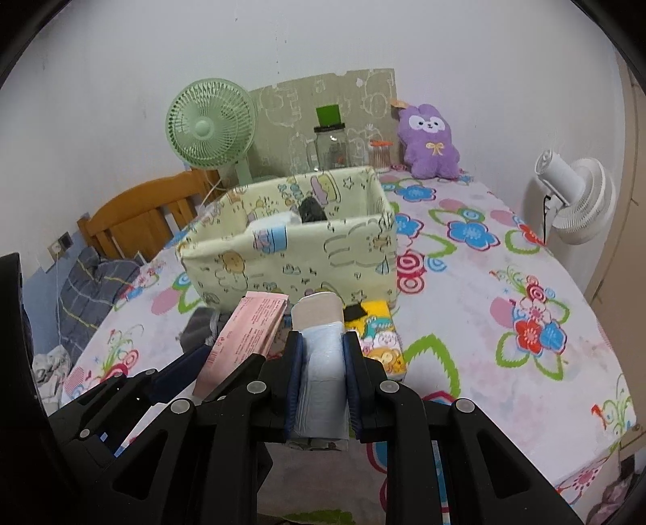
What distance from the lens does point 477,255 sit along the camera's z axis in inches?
10.55

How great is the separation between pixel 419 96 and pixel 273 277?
63.6 cm

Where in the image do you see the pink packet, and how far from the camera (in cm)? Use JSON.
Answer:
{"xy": [246, 335], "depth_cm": 16.0}

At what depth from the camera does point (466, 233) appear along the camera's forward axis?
1.020 feet

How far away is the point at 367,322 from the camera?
19.5 cm

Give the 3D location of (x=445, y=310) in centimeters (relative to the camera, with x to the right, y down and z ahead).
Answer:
(12.0, 3.3, 21.7)

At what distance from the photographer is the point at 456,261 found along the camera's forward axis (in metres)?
0.27

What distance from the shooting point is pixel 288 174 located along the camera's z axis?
691mm

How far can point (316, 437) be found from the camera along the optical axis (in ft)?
0.27

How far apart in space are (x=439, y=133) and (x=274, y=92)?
1.458 ft

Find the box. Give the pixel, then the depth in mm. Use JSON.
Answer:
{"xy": [291, 259], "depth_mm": 199}

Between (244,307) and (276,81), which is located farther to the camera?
(276,81)

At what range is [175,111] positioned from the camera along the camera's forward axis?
1.251ft

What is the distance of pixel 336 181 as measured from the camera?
300 mm

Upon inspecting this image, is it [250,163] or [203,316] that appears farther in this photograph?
[250,163]

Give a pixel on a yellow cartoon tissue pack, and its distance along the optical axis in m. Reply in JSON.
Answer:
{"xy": [380, 335], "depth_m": 0.182}

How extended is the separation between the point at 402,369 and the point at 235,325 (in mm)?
121

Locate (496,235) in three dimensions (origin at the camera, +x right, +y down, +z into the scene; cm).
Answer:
(25.7, -6.1, 29.5)

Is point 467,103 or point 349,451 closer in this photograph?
point 349,451

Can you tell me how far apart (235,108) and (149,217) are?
64.5cm
